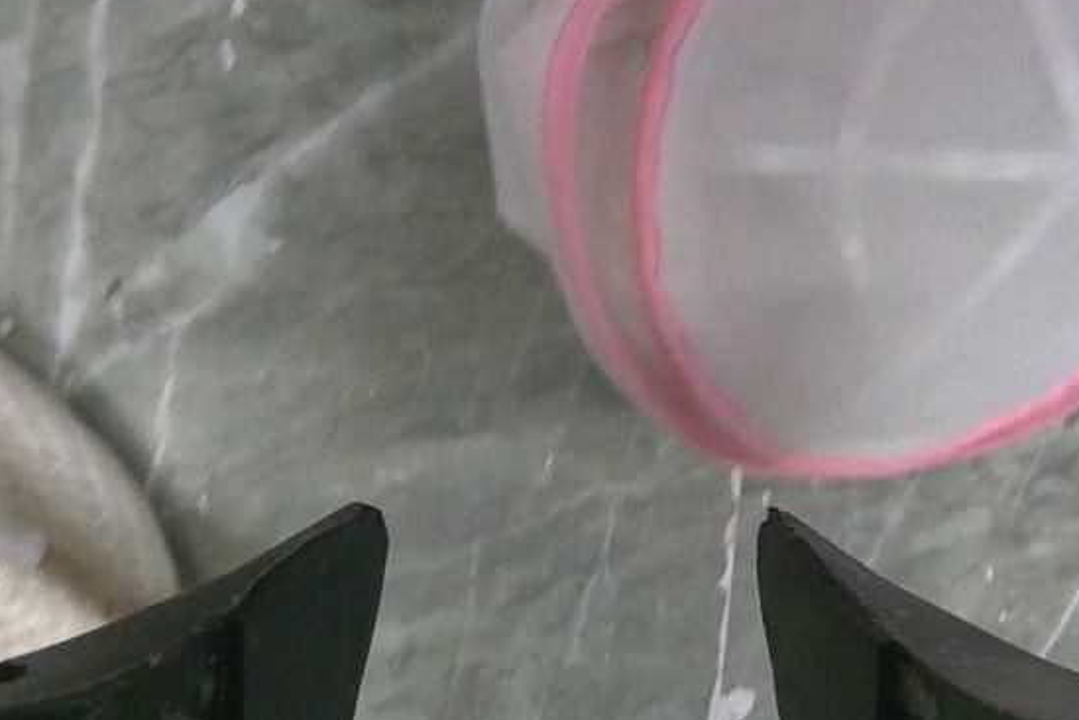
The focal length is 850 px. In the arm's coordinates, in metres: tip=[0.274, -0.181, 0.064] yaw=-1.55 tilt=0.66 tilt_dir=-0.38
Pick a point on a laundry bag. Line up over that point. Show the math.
Laundry bag: pixel (891, 170)
Going straight down, the gripper lands at: (513, 438)
Gap right in the image ≈ 0.058 m
Gap up in the image ≈ 0.060 m
Image right, in the arm's axes = (cos(yaw), sin(yaw)) = (cos(-1.55), sin(-1.55)) = (0.021, -1.000)
Image up, in the arm's axes = (-sin(yaw), cos(yaw)) = (1.000, 0.021)
Move = gap right × image right + gap up × image up = 0.058 × (0.021, -1.000) + 0.060 × (1.000, 0.021) = (0.061, -0.057) m
New position = tip + move = (0.274, -0.181) + (0.061, -0.057) = (0.335, -0.238) m
Distance to move = √(0.061² + (-0.057)²) = 0.083 m
Lined up already (within 0.02 m)? 0.083 ≥ 0.02, so no
